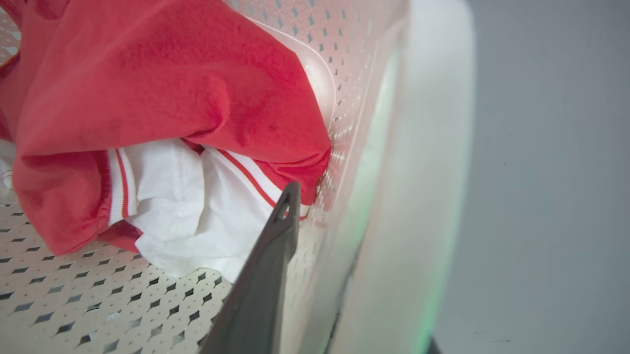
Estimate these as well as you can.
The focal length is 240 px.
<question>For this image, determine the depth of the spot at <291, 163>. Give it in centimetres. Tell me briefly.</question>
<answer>The spot at <291, 163> appears at a camera distance of 17.8 centimeters.</answer>
